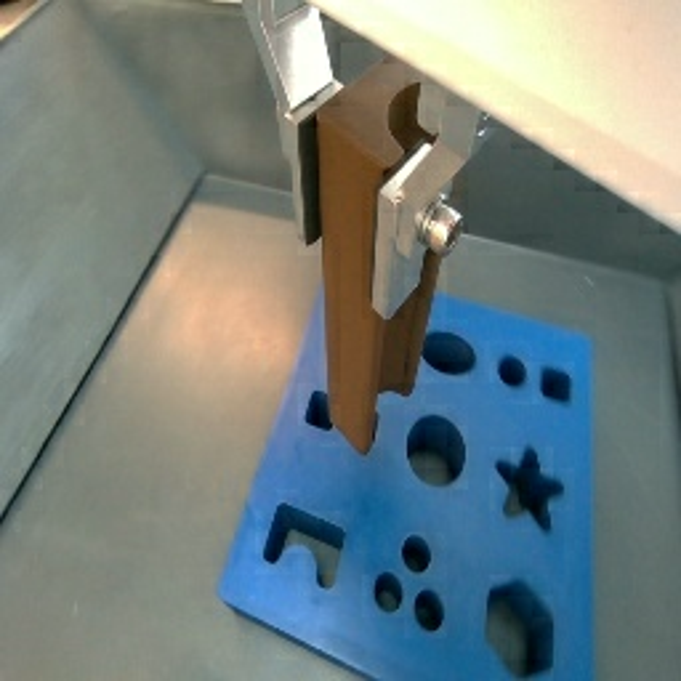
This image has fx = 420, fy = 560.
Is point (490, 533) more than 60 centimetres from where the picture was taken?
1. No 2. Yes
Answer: 1
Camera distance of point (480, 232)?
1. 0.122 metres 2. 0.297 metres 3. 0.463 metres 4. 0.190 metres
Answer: 3
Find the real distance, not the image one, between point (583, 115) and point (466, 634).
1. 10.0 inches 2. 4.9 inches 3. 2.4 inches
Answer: 1
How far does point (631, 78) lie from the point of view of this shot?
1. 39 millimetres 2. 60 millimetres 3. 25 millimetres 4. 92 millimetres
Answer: 2
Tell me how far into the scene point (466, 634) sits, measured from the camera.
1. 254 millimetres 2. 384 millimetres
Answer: 1
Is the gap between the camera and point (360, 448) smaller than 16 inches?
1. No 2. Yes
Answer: 2
